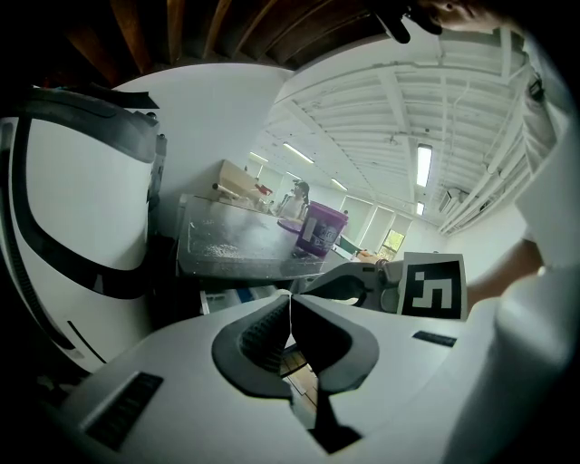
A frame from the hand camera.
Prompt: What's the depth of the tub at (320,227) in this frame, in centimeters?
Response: 45.4

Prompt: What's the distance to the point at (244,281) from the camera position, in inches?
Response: 8.3

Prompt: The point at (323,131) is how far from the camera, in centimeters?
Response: 252.9

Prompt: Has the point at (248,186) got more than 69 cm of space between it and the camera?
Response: yep

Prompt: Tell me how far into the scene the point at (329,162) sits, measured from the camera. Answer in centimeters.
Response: 403.1

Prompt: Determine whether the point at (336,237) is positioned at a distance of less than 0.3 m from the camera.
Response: nope

